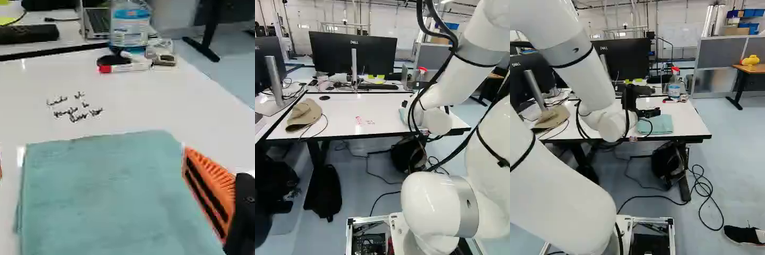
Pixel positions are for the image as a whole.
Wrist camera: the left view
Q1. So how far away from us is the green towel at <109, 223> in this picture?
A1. The green towel at <109, 223> sits about 284 millimeters away.

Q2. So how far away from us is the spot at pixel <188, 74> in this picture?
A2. The spot at pixel <188, 74> sits about 582 millimeters away.

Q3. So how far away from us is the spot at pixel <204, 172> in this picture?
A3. The spot at pixel <204, 172> sits about 161 millimeters away.

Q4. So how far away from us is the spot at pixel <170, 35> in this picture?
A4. The spot at pixel <170, 35> sits about 2632 millimeters away.

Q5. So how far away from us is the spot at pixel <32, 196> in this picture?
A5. The spot at pixel <32, 196> sits about 291 millimeters away.

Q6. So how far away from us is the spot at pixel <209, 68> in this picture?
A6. The spot at pixel <209, 68> sits about 2275 millimeters away.

